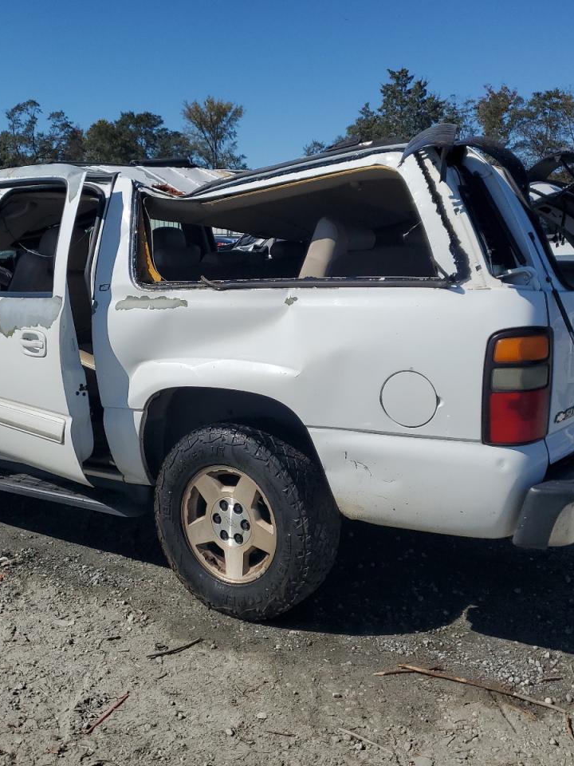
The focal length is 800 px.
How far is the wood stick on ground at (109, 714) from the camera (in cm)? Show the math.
Edges: (85, 733), (130, 692)
Physical size ≈ 21.7 cm
Size in the image = √((130 - 85)² + (733 - 692)²) = 61 px
Depth = focal length · physical size / size in the image = 800 · 21.7 / 61 = 284.6 cm
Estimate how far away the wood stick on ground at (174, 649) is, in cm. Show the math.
Edges: (146, 657), (202, 640)
Physical size ≈ 23.9 cm
Size in the image = √((202 - 146)² + (657 - 640)²) = 59 px
Depth = focal length · physical size / size in the image = 800 · 23.9 / 59 = 324.1 cm
